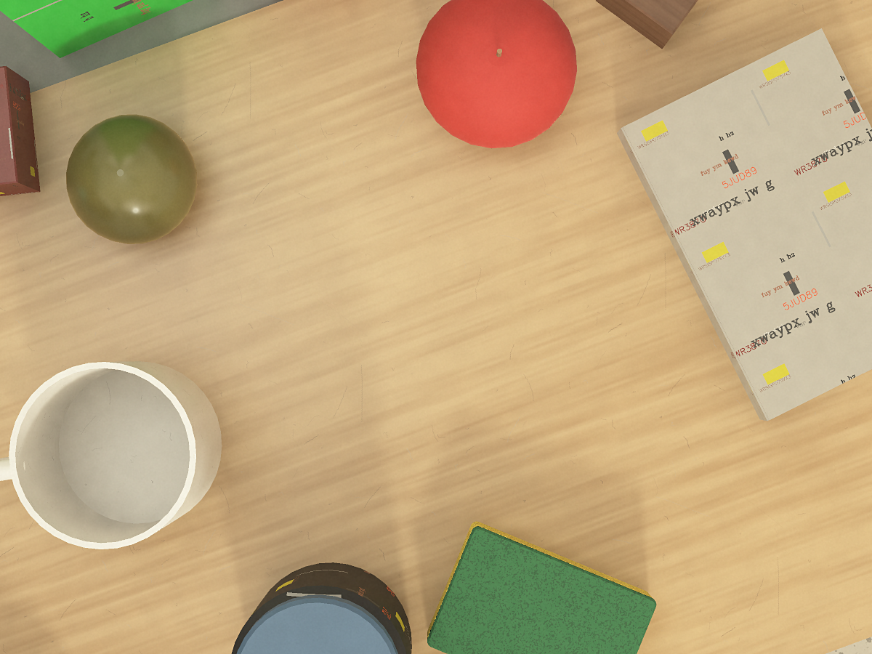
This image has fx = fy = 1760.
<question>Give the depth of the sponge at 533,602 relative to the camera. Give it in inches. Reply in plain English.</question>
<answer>In camera coordinates, the sponge at 533,602 has a depth of 35.7 inches.</answer>
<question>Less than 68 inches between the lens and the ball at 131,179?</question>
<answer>Yes</answer>
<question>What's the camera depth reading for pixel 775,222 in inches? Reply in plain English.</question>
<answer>Pixel 775,222 lies at roughly 36.3 inches from the camera.</answer>
